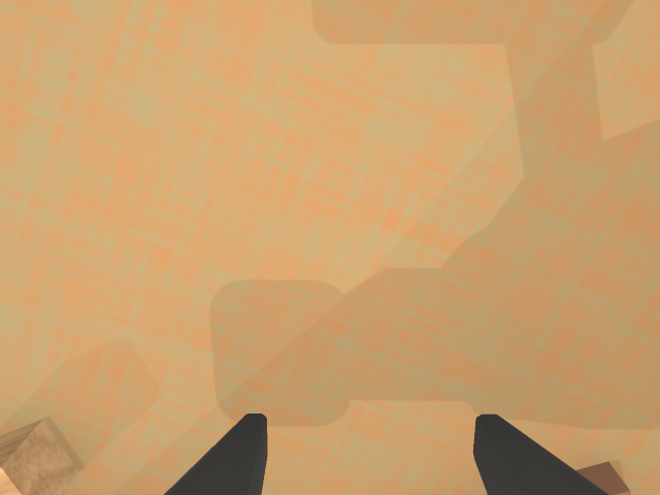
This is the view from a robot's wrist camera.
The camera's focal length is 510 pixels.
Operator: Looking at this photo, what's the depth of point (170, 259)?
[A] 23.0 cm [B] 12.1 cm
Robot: [B]
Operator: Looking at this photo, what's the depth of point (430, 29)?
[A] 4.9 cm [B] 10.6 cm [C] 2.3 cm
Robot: [B]
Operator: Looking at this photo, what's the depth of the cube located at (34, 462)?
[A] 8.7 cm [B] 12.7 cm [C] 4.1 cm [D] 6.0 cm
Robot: [B]
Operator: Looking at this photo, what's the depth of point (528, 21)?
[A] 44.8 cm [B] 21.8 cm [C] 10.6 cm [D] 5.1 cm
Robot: [C]
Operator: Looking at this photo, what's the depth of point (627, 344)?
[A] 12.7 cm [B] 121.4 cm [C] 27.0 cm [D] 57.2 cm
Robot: [A]
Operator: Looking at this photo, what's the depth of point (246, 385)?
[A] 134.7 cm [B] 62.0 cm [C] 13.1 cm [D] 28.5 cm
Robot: [C]
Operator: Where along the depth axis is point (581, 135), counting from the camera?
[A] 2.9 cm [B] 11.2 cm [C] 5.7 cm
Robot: [B]
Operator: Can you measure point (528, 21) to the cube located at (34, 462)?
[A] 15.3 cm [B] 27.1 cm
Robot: [A]
